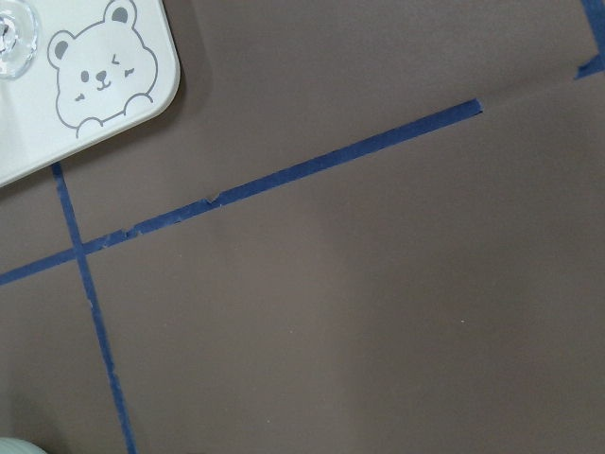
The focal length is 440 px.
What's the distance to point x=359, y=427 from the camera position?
29.8 cm.
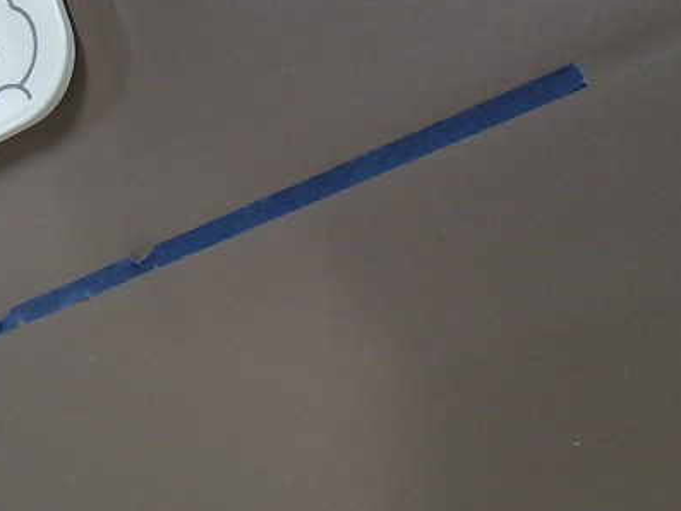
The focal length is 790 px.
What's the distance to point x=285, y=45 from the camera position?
32.2 cm.
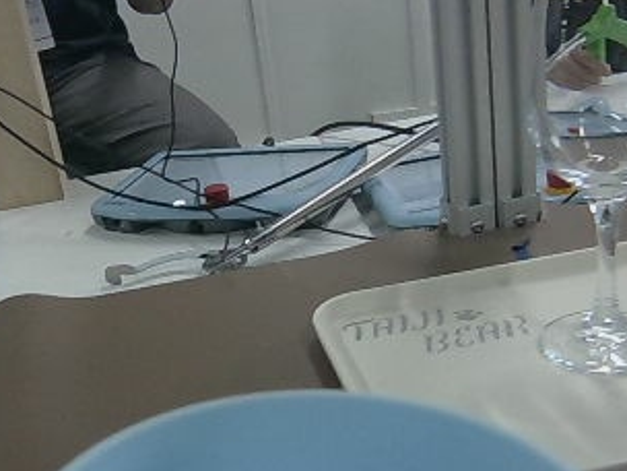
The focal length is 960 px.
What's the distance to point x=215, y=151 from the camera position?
126.6 cm.
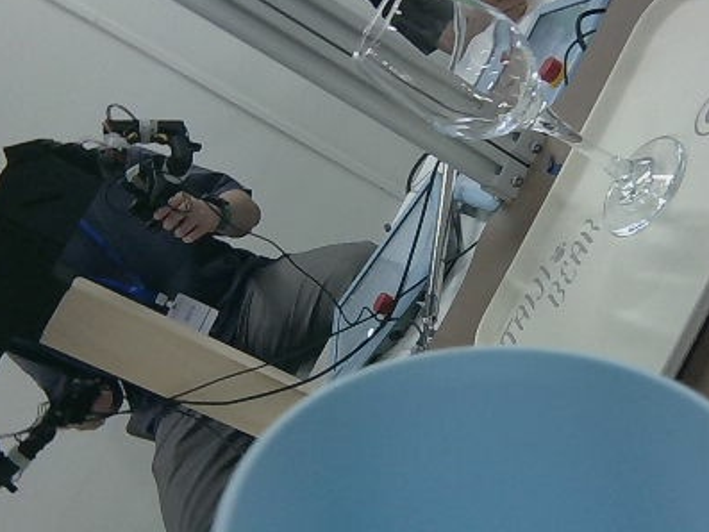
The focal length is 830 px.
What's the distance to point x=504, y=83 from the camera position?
45.8 cm.
